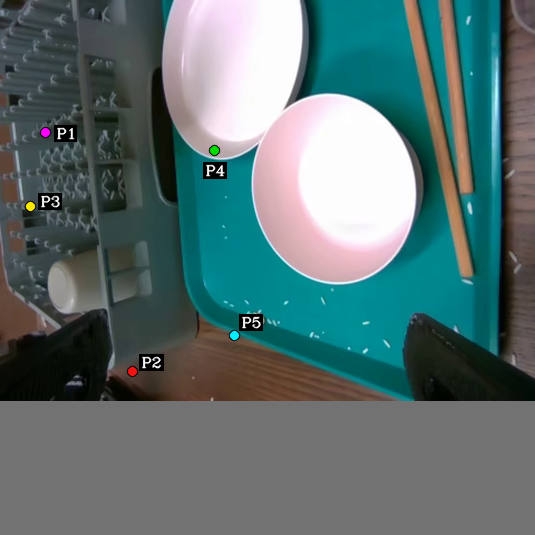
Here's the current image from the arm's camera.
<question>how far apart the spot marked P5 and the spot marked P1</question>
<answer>About 464 mm</answer>
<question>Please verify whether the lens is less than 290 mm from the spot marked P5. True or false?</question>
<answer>False</answer>
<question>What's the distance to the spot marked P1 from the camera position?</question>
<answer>About 580 mm</answer>
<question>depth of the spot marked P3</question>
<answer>About 681 mm</answer>
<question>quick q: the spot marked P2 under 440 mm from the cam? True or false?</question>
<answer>False</answer>
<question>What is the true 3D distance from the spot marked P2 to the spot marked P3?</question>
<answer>About 374 mm</answer>
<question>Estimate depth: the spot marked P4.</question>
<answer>About 342 mm</answer>
